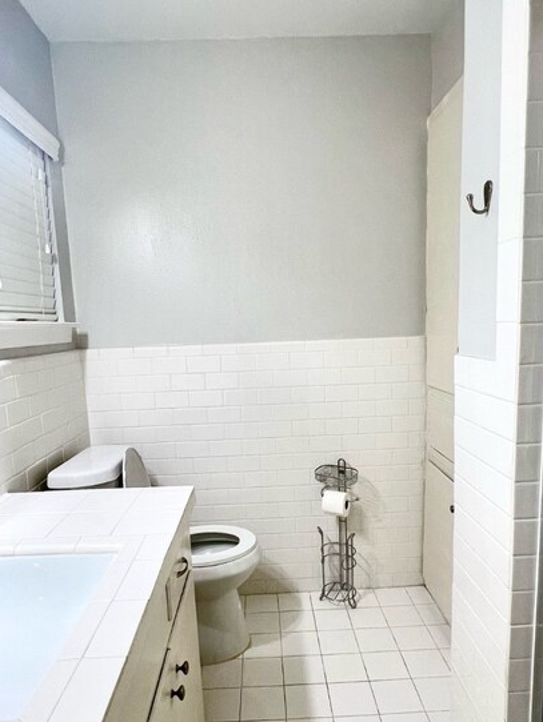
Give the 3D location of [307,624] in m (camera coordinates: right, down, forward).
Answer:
(0.16, 1.15, 2.37)

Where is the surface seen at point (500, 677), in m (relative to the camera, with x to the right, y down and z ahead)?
(0.51, 0.70, 1.19)

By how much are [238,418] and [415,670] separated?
1273mm

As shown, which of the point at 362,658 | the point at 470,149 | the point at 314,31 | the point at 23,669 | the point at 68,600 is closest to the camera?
the point at 23,669

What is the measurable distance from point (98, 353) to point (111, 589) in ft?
5.53

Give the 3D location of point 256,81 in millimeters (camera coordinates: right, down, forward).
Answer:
(-62, -1134, 2552)

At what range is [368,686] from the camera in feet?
6.29

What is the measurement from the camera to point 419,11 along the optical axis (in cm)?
239

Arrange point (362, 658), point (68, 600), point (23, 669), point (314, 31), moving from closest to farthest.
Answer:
point (23, 669) < point (68, 600) < point (362, 658) < point (314, 31)

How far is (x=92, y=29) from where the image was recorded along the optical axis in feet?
7.92

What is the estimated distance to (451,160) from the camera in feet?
7.25

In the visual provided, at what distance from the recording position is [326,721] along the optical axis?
1.74 metres

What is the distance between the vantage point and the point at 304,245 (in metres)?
2.58

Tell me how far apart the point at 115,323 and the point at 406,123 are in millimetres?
1501

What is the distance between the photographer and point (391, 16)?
2.42 meters

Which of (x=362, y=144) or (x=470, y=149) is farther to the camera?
(x=362, y=144)

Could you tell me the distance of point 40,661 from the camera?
99 centimetres

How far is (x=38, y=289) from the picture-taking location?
7.23ft

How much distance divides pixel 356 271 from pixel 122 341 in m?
1.08

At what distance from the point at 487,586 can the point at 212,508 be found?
5.11 feet

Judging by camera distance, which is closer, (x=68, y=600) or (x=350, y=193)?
(x=68, y=600)

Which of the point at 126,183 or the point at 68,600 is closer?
the point at 68,600

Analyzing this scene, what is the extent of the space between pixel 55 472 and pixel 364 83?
78.6 inches
